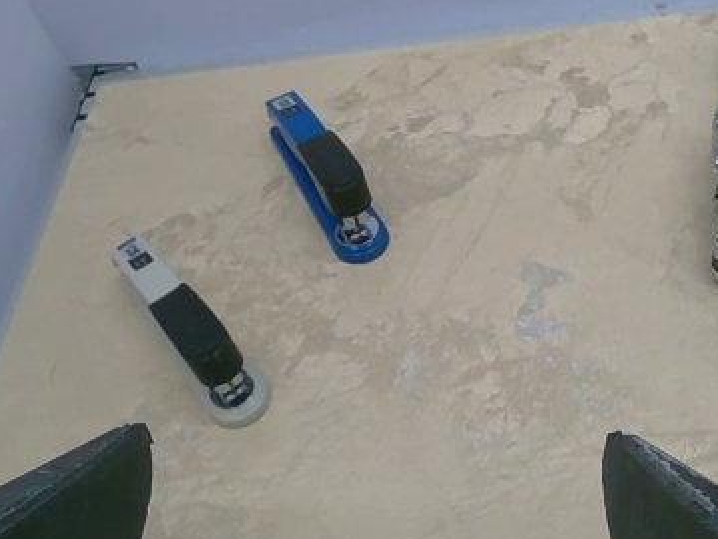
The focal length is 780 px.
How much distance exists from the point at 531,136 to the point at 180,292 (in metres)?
0.263

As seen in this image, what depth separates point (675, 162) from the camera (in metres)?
0.502

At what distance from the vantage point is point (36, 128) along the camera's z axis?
2.165ft

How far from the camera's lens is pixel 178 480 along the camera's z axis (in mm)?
430

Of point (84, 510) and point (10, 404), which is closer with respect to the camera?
point (84, 510)

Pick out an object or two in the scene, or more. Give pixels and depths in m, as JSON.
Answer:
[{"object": "grey stapler", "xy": [192, 336], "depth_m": 0.417}, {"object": "blue stapler", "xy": [328, 182], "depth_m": 0.472}]

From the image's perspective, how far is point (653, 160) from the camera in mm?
505

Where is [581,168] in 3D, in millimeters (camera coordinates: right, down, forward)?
(149, -67, 514)

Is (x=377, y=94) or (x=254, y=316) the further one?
(x=377, y=94)

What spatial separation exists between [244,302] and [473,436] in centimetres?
17.5

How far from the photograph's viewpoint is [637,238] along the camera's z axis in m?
0.469

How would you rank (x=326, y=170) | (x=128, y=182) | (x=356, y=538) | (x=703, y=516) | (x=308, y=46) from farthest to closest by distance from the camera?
(x=308, y=46) > (x=128, y=182) > (x=326, y=170) > (x=356, y=538) > (x=703, y=516)

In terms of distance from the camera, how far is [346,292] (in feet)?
1.604

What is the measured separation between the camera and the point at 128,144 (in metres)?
0.625

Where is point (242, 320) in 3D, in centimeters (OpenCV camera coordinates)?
(-7.2, 3.2, 49.1)

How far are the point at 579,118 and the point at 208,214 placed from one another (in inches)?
10.59

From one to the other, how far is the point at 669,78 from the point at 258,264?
0.320 metres

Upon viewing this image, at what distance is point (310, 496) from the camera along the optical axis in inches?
16.06
